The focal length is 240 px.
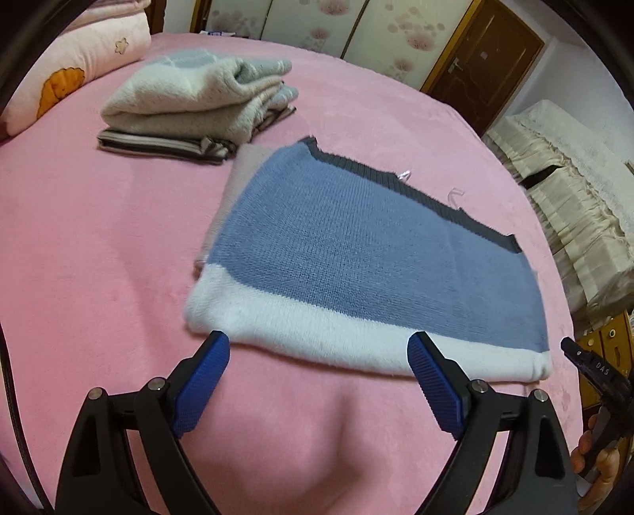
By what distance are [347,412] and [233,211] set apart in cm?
17.2

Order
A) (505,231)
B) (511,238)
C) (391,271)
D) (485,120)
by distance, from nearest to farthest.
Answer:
(391,271) < (511,238) < (505,231) < (485,120)

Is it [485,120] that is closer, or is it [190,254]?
[190,254]

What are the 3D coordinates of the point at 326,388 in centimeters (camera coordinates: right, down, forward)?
(0.7, 8.3, 15.5)

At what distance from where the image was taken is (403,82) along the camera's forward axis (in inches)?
58.80

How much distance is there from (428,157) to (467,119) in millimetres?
2678

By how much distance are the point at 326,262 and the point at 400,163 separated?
0.280m

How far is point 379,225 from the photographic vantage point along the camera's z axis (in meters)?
0.231

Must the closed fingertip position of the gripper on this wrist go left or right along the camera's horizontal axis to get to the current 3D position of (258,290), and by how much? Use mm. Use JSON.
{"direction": "left", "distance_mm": 39}

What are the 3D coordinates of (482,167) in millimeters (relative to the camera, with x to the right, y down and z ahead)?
(482, -294, 546)

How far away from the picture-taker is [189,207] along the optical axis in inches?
8.03

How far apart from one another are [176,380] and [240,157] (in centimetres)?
22.3

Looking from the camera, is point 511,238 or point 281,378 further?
point 511,238

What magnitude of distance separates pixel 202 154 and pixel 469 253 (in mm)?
338

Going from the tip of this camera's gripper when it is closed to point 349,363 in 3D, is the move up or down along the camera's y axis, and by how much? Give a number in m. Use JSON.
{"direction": "down", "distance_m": 0.031}

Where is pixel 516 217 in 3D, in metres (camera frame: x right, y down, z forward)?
(0.494, -0.127, 0.445)

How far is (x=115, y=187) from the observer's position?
0.625 feet

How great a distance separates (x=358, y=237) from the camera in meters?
0.212

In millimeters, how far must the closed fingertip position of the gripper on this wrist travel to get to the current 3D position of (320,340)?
31

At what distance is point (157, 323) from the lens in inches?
5.72

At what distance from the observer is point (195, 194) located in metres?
0.214

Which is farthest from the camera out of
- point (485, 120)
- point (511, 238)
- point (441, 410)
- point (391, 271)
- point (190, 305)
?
point (485, 120)

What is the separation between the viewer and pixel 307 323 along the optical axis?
0.161 m

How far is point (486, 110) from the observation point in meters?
1.852

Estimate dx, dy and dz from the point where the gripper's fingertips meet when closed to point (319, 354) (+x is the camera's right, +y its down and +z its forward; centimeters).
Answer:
(0.3, 2.3, 2.6)

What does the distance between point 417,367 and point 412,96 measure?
1170 mm
